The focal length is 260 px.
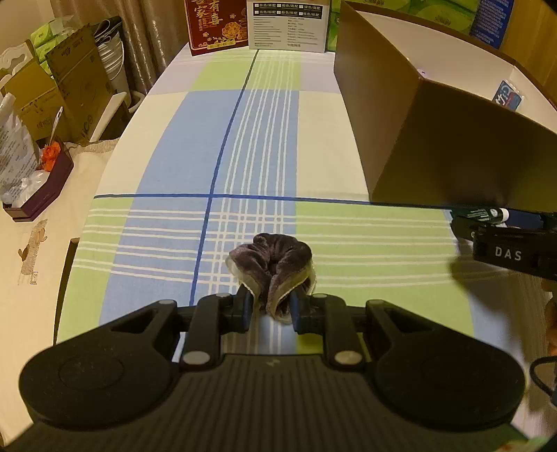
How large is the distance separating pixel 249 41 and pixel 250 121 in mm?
227

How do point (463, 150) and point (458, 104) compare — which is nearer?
point (458, 104)

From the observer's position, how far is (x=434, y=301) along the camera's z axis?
0.560 ft

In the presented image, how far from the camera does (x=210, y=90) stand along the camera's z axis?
311mm

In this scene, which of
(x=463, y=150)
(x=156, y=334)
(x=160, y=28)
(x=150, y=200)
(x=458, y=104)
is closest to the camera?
(x=156, y=334)

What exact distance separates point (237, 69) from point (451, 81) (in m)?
0.357

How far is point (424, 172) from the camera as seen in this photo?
177 mm

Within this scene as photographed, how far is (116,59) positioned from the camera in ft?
3.093

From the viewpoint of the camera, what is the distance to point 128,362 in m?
0.053

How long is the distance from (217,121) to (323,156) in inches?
4.95

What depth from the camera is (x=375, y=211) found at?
0.214m

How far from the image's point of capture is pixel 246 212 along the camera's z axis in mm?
213

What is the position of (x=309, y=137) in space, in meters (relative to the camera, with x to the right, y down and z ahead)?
(0.038, -0.089, 0.260)

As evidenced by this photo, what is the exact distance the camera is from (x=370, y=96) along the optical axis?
20.1 centimetres

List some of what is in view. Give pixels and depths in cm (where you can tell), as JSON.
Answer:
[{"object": "scrunchie", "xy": [273, 264]}, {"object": "counter", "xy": [366, 240], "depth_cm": 20.0}]

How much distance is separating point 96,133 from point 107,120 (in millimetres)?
88

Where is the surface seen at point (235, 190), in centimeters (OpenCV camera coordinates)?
(-3.4, -2.8, 22.4)

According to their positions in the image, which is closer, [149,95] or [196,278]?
[196,278]
